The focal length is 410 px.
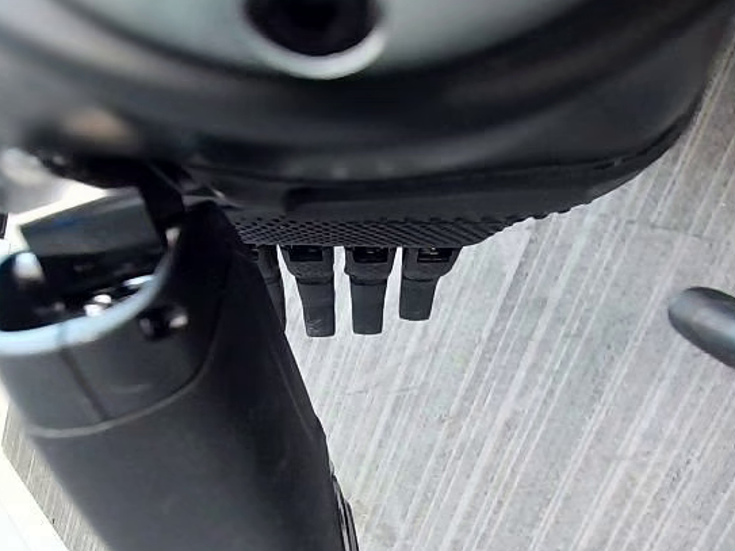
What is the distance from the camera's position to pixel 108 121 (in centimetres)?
5.0

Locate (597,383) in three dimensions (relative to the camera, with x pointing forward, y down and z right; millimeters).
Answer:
(556, 146, 308)

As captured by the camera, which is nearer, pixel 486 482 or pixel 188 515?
pixel 188 515

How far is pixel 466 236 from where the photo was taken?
0.331ft

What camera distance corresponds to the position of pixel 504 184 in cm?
7.0

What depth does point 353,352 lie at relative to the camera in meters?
0.737

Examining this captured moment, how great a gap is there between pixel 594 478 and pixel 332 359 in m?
0.445

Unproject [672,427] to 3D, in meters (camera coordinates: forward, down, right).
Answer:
(0.520, 0.191, 0.382)

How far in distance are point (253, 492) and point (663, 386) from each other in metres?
0.614

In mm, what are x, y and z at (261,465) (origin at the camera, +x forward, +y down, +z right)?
(63, 30, -17)

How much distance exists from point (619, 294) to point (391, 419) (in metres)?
0.395

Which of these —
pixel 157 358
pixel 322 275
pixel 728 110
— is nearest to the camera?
pixel 157 358

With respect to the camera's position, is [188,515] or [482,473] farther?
[482,473]

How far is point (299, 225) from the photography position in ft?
0.285

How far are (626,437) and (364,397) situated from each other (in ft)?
1.285

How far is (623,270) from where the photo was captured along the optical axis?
54.6 centimetres

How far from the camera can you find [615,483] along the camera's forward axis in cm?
54.8

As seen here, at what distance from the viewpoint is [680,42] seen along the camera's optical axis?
51 millimetres

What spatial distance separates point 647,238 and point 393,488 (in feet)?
1.797

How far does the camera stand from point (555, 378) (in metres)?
0.578

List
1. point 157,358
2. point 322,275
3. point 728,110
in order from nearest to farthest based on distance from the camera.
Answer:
point 157,358, point 322,275, point 728,110

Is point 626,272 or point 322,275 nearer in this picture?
point 322,275

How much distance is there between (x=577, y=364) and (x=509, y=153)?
1.931 ft
